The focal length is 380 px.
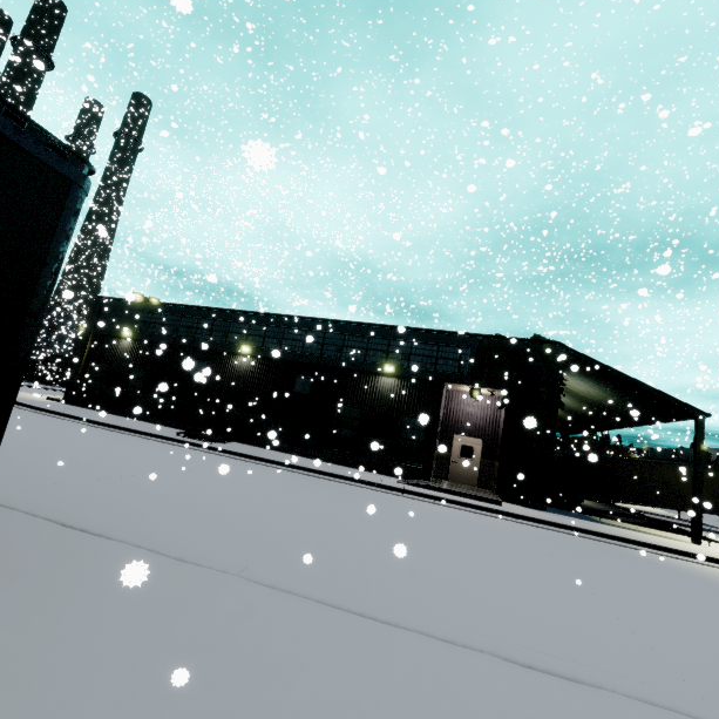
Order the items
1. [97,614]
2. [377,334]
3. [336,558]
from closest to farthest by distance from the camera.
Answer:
[97,614], [336,558], [377,334]

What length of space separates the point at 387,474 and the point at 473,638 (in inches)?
605

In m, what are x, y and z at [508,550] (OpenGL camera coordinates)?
(3.78, -4.86, -9.51)

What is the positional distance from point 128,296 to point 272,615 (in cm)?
344

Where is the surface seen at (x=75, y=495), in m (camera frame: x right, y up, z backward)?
(-5.57, -2.68, -7.29)

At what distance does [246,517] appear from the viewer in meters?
8.00

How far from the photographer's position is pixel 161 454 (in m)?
14.1

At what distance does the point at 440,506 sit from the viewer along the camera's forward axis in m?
14.5

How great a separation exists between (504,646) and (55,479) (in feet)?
30.4

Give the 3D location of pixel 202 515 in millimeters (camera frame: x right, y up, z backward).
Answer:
(-3191, -3174, -7559)

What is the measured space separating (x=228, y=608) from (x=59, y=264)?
3.53 meters

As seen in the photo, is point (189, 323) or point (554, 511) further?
point (189, 323)

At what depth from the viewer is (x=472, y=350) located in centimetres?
1943

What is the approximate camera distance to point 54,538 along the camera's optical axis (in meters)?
4.59

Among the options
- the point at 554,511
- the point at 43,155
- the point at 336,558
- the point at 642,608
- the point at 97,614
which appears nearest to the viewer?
the point at 43,155

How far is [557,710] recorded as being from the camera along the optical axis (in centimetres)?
317

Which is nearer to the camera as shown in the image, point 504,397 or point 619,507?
point 504,397

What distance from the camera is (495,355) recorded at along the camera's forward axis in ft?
60.1

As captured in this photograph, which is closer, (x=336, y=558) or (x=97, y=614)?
(x=97, y=614)

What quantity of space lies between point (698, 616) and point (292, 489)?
32.8ft

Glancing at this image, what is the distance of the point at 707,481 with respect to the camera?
22.2 metres

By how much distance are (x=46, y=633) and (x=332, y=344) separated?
1906 centimetres

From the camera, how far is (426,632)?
399cm
